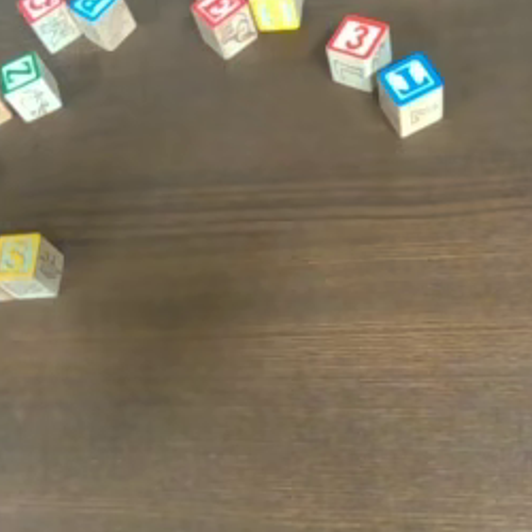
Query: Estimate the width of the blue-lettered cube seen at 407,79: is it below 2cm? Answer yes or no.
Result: No
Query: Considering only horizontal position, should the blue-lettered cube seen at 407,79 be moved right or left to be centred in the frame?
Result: Left
